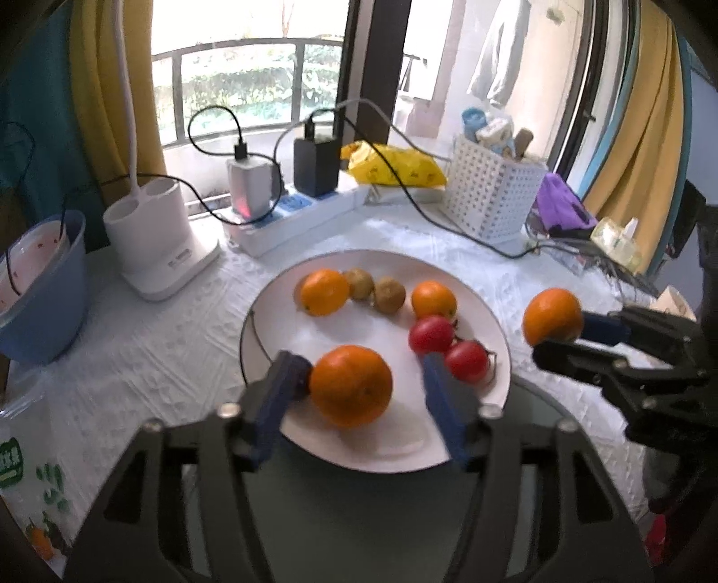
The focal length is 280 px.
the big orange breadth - 42 millimeters.
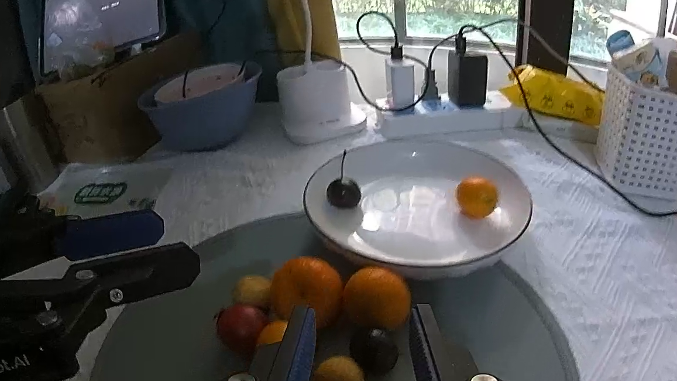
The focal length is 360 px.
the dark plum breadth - 27 millimeters.
